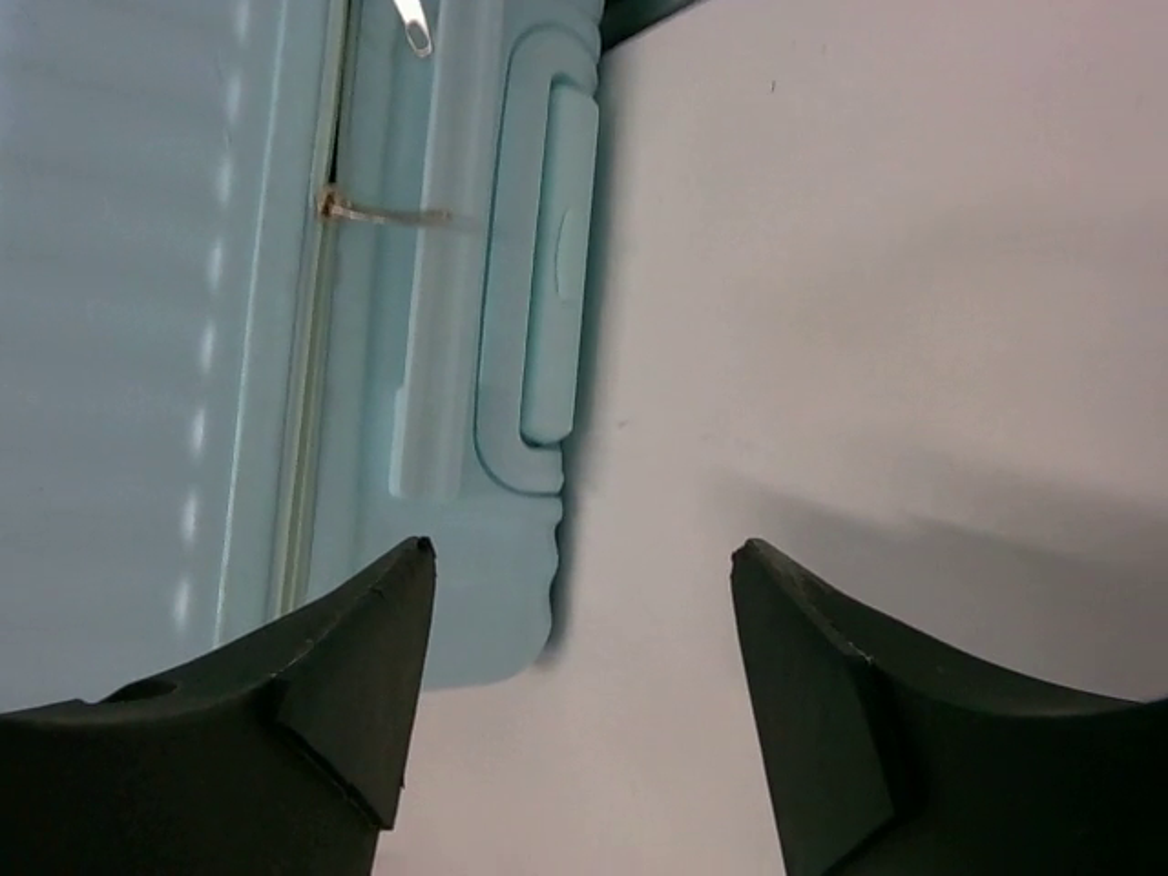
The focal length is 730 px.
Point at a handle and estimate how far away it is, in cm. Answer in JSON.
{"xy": [546, 311], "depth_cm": 30.1}
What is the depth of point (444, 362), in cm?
26.5
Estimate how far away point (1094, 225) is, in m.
0.168
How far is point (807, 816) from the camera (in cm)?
10.2
